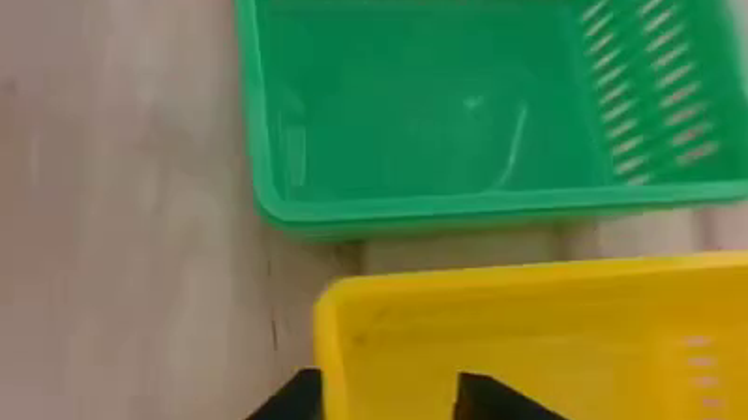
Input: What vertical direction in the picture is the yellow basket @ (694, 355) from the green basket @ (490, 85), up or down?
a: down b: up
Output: a
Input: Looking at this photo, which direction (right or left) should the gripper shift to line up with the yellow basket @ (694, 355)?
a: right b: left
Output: a
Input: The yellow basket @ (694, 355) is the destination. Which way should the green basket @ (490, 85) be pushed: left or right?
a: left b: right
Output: b
